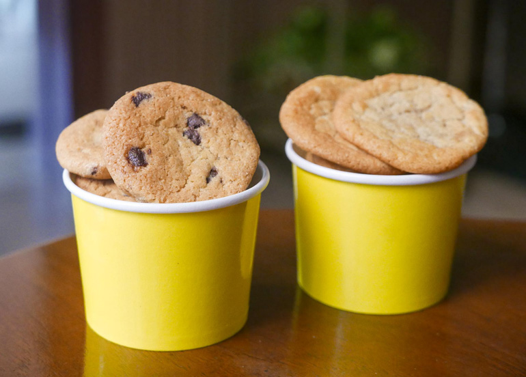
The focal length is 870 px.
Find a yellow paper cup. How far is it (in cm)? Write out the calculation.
Pixel: (167, 266)
Edges: (81, 276), (251, 257)
Size in the image = sqrt((251 - 81)^2 + (276 - 257)^2) = 171 px
Physical size: about 8.2 cm
Depth = focal length * physical size / size in the image = 870 * 8.2 / 171 = 41.7 cm
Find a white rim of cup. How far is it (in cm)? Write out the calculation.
Pixel: (173, 207)
Edges: (74, 194), (267, 184)
Size in the image = sqrt((267 - 74)^2 + (194 - 184)^2) = 193 px
Physical size: about 8.9 cm
Depth = focal length * physical size / size in the image = 870 * 8.9 / 193 = 40.1 cm
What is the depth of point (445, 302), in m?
0.481
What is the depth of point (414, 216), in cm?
45.3
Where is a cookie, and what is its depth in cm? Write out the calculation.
Pixel: (177, 145)
Edges: (104, 132), (258, 160)
Size in the image = sqrt((258 - 104)^2 + (160 - 132)^2) = 157 px
Physical size: about 7.5 cm
Depth = focal length * physical size / size in the image = 870 * 7.5 / 157 = 41.6 cm
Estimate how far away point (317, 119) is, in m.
0.467
